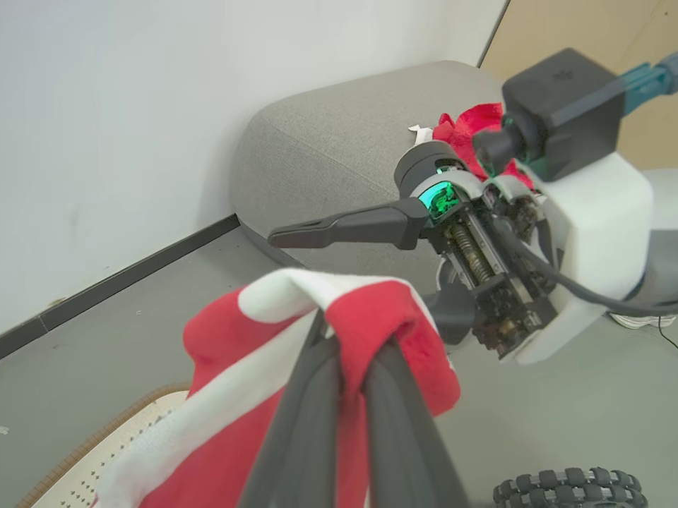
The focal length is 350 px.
The spot at pixel (x=549, y=30) is how far from the camera in mm? Number only.
1438
What is the distance between the spot at pixel (x=129, y=257) and the spot at pixel (x=85, y=384), measured point to point in mm? Number only.
224
What is the depth value of the spot at pixel (x=85, y=384) in mm? Number only.
551
the depth at the spot at pixel (x=507, y=428) in mm? Number only.
648
Which is closer: the spot at pixel (x=417, y=48), the spot at pixel (x=669, y=353)?
spot at pixel (x=669, y=353)
What's the depth to the spot at pixel (x=129, y=257) in mm? Number only.
659
Give me the direct distance from the spot at pixel (x=507, y=428) to the spot at pixel (x=417, y=48). I need it in mm. Number only.
1090
Tell me the distance from the camera to the spot at pixel (x=460, y=127). I need it in mm. Number only.
484
